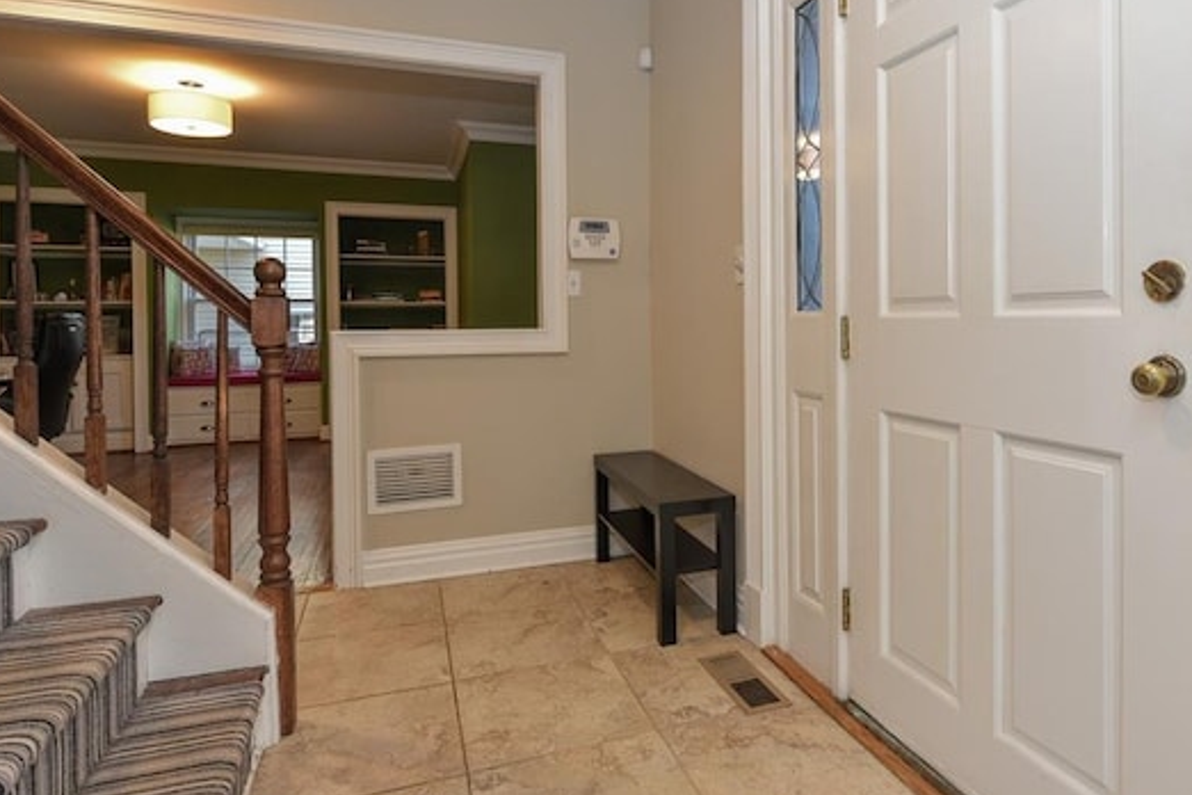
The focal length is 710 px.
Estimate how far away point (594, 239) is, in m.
3.02
